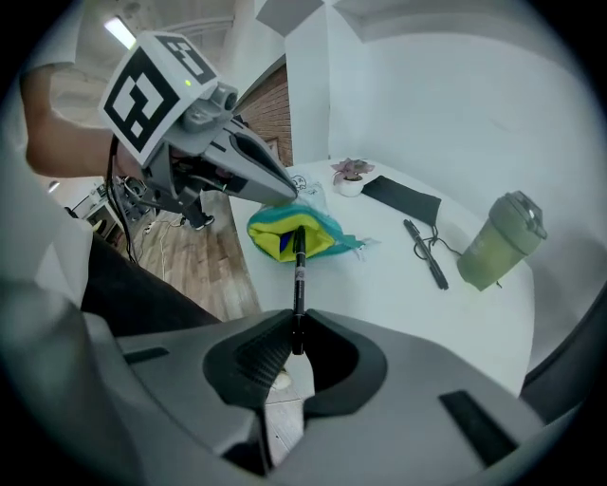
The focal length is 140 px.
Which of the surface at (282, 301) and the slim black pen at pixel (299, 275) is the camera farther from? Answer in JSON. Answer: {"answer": "surface at (282, 301)"}
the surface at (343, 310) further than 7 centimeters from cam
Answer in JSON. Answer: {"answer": true}
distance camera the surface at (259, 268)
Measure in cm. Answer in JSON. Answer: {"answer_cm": 19.4}
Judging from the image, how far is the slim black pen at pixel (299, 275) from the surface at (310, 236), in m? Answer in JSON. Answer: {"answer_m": 0.060}
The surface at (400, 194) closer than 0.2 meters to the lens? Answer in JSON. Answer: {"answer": false}
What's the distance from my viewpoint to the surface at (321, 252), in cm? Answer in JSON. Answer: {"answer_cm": 20.0}
